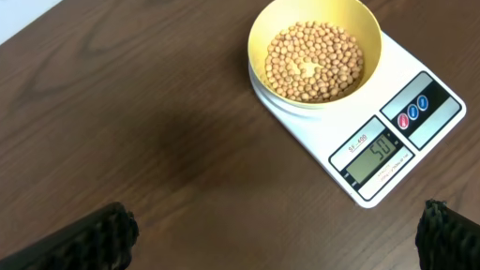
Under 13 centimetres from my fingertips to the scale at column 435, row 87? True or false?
False.

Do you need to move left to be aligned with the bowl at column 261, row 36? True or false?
True.

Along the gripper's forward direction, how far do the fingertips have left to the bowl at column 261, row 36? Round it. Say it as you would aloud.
Twenty-three centimetres.

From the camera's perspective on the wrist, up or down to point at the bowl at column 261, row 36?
Up.

